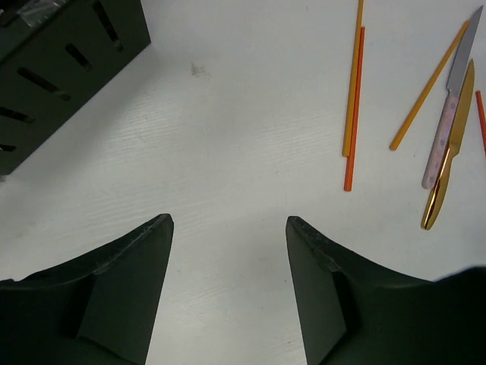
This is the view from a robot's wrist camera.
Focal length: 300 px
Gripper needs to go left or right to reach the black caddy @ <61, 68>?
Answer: left
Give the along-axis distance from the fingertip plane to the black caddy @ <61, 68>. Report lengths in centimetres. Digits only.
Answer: 11.5
